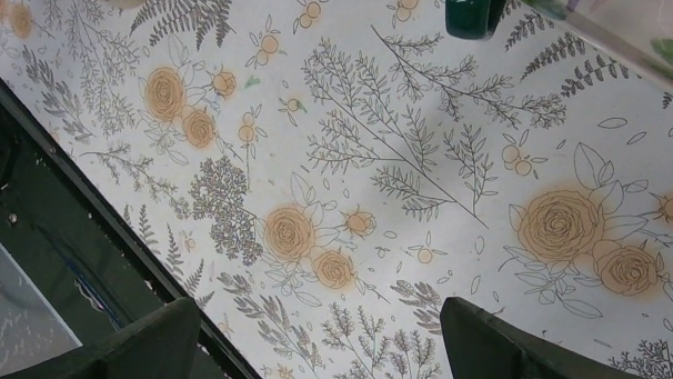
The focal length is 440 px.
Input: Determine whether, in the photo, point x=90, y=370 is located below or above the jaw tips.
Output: Below.
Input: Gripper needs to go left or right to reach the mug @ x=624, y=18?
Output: right
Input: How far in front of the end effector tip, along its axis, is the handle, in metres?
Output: 0.079
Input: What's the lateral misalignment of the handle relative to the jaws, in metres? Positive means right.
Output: 0.054
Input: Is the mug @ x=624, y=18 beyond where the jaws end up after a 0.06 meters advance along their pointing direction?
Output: Yes.
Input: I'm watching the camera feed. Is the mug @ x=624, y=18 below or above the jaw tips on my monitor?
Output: Above.
